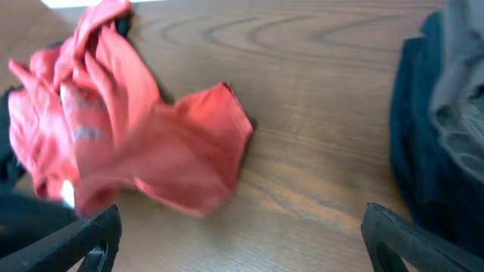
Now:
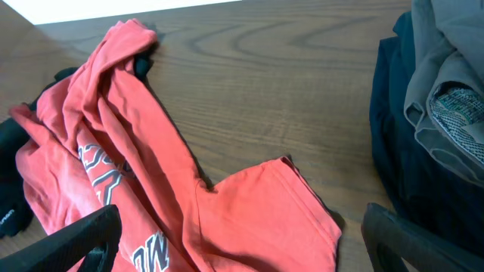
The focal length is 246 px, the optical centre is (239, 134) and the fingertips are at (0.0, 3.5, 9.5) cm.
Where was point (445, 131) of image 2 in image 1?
[479, 136]
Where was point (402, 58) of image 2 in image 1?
[429, 59]
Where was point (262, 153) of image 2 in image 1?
[275, 148]
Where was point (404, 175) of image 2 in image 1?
[423, 179]
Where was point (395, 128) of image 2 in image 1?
[416, 131]
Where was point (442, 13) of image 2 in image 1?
[479, 12]
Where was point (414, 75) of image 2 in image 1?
[442, 76]
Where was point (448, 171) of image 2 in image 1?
[474, 179]
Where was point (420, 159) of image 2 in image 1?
[440, 164]
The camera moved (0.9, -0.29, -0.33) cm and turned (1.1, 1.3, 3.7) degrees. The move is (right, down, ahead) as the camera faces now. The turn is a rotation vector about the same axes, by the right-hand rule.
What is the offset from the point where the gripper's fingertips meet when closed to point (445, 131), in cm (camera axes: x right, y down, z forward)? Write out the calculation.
In image 1: (479, 136)
Lens distortion: small
Corrected for the turn = (479, 136) rotated by (-1.1, -1.3, -3.7) degrees = (468, 126)
Shift in x = 468 - 445 = 23 px
Pixels from centre = 468 - 239 = 229 px
Depth = (focal length * move right - pixels from centre * move ahead) / shift = (246 * 0.9 - 229 * (-0.33)) / 23 = (221.4 - (-75.57)) / 23 = 296.97 / 23 = 12.9 cm
Right of the camera = (x - centre x) * depth / focal length = (445 - 239) * 12.9 / 246 = 10.8 cm
Down from the camera = (y - centre y) * depth / focal length = (131 - 134) * 12.9 / 246 = -0.2 cm
From the fingertips = (right, down, depth) - fingertips = (10.8, -0.2, 12.9) - (0.0, 3.5, 9.5) = (10.8, -3.7, 3.4) cm
If I closed now, would that point be between the fingertips? no
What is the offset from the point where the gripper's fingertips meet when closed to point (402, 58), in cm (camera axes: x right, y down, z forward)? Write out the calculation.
In image 1: (429, 59)
Lens distortion: small
Corrected for the turn = (429, 59) rotated by (-1.1, -1.3, -3.7) degrees = (414, 54)
Shift in x = 414 - 402 = 12 px
Pixels from centre = 414 - 239 = 175 px
Depth = (focal length * move right - pixels from centre * move ahead) / shift = (246 * 0.9 - 175 * (-0.33)) / 12 = (221.4 - (-57.75)) / 12 = 279.15 / 12 = 23.3 cm
Right of the camera ≈ 15.7 cm
Down from the camera ≈ -7.3 cm
From the fingertips = (right, down, depth) - fingertips = (15.7, -7.3, 23.3) - (0.0, 3.5, 9.5) = (15.7, -10.8, 13.8) cm
If I closed now, would that point be between the fingertips? no
